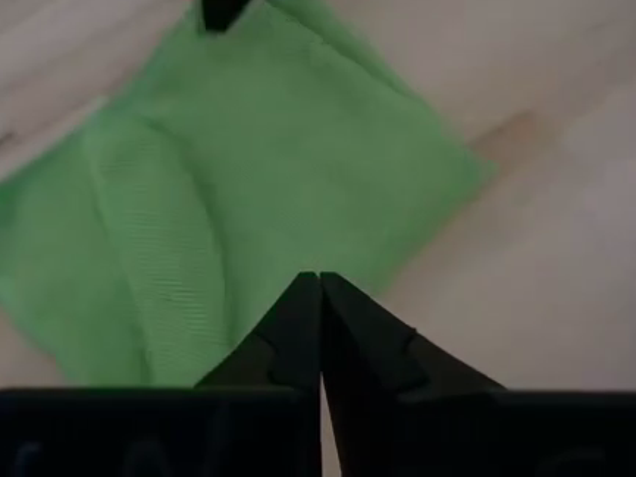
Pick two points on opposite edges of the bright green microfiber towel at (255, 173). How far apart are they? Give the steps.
True size: about 20.8 cm
Opposite edges: (40, 347), (387, 69)
Apparent size = sqrt((387 - 40)^2 + (347 - 69)^2) = 445 px
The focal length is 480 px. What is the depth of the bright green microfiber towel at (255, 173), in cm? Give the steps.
Distance from the camera = focal length * true size / apparent size = 480 * 20.8 / 445 = 22.4 cm
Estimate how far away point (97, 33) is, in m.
0.259
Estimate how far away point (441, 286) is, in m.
0.206
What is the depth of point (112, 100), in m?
0.248
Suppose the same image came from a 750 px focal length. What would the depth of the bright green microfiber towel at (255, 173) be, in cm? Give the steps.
Distance from the camera = focal length * true size / apparent size = 750 * 20.8 / 445 = 35.1 cm
